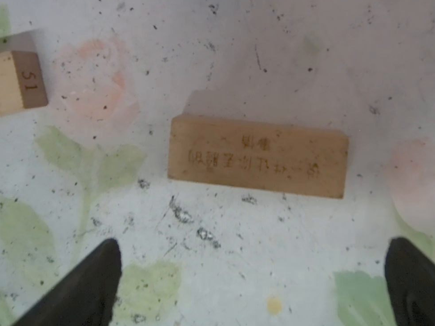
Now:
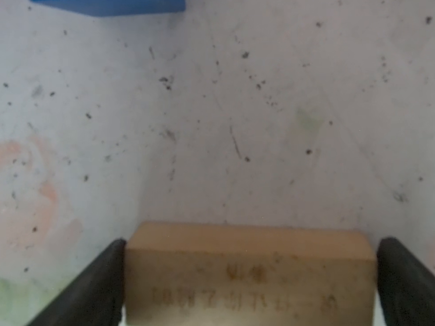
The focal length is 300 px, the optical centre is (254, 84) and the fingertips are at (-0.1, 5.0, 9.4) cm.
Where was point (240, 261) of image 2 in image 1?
[252, 134]
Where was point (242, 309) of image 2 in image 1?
[251, 169]
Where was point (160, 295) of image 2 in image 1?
[194, 156]
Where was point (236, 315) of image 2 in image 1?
[246, 174]
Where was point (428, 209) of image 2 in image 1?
[394, 121]
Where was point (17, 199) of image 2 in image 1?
[96, 83]
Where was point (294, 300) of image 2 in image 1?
[289, 165]
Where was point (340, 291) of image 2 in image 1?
[321, 160]
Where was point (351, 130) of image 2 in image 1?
[341, 56]
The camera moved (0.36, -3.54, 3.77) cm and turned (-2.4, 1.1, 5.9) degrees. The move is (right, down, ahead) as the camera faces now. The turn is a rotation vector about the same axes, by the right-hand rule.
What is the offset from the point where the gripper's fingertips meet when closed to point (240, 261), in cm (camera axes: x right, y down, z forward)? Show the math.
In image 1: (252, 134)
Lens distortion: small
Without the rotation = (252, 134) rotated by (2.4, -1.1, -5.9) degrees = (251, 121)
Disparity in y = 121 − 261 = -140 px
Pixels from centre = 121 − 84 = 37 px
Depth = (focal length × move down − pixels from centre × move ahead) ÷ disparity = (300 × (-3.54) − 37 × 3.77) ÷ (-140) = (-1062 − 139.49) ÷ (-140) = -1201.49 ÷ (-140) = 8.6 cm
Right of the camera ≈ -0.4 cm
Down from the camera ≈ 4.7 cm
Offset = (right, down, depth) − fingertips = (-0.4, 4.7, 8.6) − (-0.1, 5.0, 9.4) = (-0.3, -0.3, -0.8) cm
If I closed now, would that point be between the fingertips? yes
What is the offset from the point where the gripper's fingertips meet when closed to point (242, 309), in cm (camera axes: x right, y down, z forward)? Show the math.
In image 1: (251, 169)
Lens distortion: small
Without the rotation = (251, 169) rotated by (2.4, -1.1, -5.9) degrees = (253, 156)
Disparity in y = 156 − 309 = -153 px
Pixels from centre = 156 − 84 = 72 px
Depth = (focal length × move down − pixels from centre × move ahead) ÷ disparity = (300 × (-3.54) − 72 × 3.77) ÷ (-153) = (-1062 − 271.44) ÷ (-153) = -1333.44 ÷ (-153) = 8.7 cm
Right of the camera ≈ -0.3 cm
Down from the camera ≈ 6.1 cm
Offset = (right, down, depth) − fingertips = (-0.3, 6.1, 8.7) − (-0.1, 5.0, 9.4) = (-0.2, 1.1, -0.7) cm
If I closed now, would that point be between the fingertips? yes
